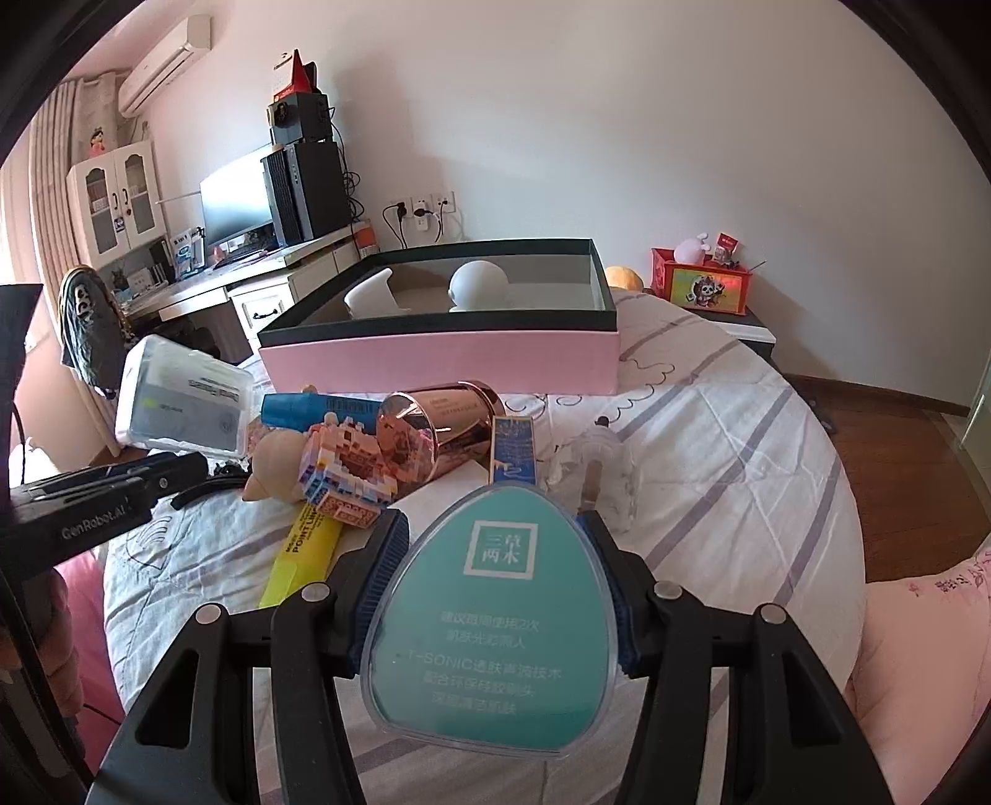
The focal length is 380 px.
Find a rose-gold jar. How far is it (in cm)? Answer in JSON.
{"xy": [428, 431], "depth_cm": 17.2}
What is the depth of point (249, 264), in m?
1.001
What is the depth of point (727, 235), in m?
1.070
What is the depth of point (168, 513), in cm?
18.6
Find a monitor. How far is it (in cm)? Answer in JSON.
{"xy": [235, 199], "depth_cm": 115.9}
